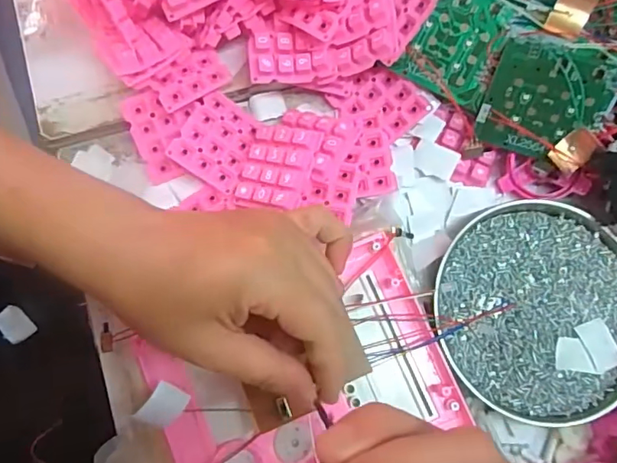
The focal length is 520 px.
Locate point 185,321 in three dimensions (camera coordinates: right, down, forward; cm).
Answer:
(-5.1, 3.8, 21.6)

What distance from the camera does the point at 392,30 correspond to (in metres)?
0.327

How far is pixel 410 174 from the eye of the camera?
367 millimetres

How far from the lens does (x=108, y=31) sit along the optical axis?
1.118 ft

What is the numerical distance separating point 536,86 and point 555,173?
5.8 centimetres

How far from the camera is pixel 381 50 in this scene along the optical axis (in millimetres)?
328

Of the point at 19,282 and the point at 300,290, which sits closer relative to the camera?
the point at 300,290

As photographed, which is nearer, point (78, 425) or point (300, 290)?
point (300, 290)

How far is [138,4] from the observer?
1.068ft

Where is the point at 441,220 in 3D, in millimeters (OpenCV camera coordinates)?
(91, -8, 358)

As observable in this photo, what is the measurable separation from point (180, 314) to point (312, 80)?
20.1cm

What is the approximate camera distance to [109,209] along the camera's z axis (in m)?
0.241

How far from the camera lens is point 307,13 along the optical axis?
1.082 ft

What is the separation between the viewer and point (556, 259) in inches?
13.75

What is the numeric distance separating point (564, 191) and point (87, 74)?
13.32 inches

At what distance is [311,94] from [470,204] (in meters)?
0.138

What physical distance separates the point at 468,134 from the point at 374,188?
0.080 m

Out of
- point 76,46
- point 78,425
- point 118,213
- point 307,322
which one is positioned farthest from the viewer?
point 78,425

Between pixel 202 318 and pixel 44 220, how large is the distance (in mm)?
88

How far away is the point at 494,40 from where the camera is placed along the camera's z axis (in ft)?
1.110

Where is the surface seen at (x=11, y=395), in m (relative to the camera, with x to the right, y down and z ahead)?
(-0.229, 0.126, 0.397)

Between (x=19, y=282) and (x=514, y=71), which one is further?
(x=19, y=282)

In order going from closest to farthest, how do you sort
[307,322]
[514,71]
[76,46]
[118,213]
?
[307,322] → [118,213] → [514,71] → [76,46]
